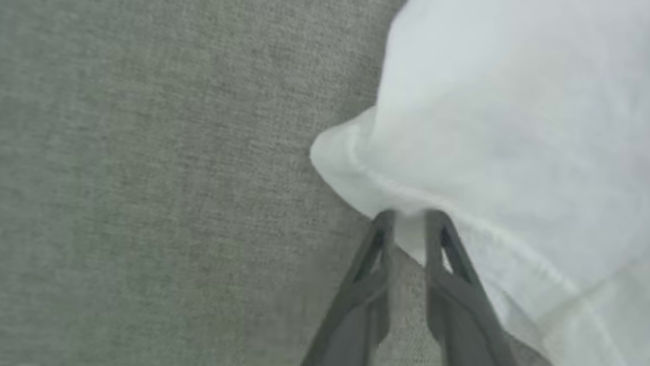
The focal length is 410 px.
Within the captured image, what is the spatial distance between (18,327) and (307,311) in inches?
2.63

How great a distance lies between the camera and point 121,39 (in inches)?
4.04

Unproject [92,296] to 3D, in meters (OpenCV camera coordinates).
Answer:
(-0.054, 0.027, 0.106)

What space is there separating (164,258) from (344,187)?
0.046 metres

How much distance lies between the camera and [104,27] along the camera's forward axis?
4.03 inches

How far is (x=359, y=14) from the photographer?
108 millimetres

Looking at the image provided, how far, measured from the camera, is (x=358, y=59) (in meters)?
0.107

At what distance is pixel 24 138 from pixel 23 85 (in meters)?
0.012

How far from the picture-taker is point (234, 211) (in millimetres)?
104

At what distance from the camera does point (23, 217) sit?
101 millimetres

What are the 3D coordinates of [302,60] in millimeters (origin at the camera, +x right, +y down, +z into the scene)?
(-5, -31, 106)

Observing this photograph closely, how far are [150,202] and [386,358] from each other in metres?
0.074

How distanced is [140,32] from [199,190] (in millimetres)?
39

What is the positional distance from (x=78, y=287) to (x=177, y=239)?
0.082ft

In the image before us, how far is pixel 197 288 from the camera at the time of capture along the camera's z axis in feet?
0.353

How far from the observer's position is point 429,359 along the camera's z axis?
115 mm

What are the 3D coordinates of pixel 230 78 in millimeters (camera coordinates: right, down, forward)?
(-22, -25, 104)

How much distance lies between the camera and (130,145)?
0.102m
